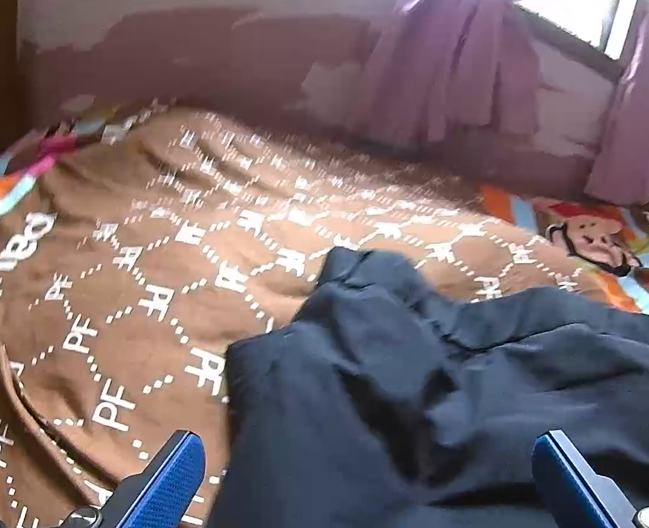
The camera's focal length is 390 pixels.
viewer distance to the bedspread located at (121,286)	295 mm
camera depth of the jacket located at (465,465)	130 mm
the spot at pixel (179,444) distance to camera	99 mm
depth margin the spot at pixel (79,492) over the spot at pixel (609,497)	89 mm
camera range to the spot at pixel (150,287)	299 mm
the spot at pixel (592,359) distance from lens	160 mm
